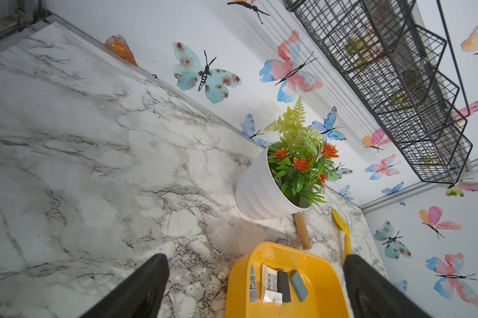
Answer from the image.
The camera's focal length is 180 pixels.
Input: The eraser at (x=298, y=286) closer than 20 inches to the fingertips?
(1) Yes
(2) No
Output: 1
Input: For alignment with the potted plant, is a left correction of the hand required?
(1) Yes
(2) No
Output: 2
Input: Teleop check — nudging the hand 10 inches forward, would it still be short of the potted plant?
(1) Yes
(2) No
Output: 2
